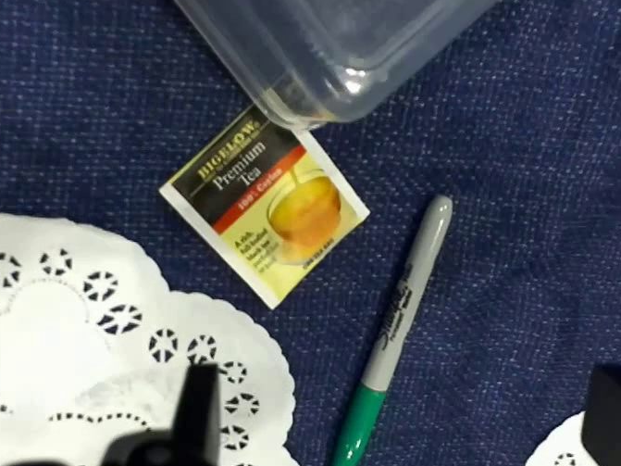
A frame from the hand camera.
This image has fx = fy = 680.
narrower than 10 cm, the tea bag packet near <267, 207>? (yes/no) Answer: Yes
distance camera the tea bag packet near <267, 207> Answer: Estimated at 26 cm.
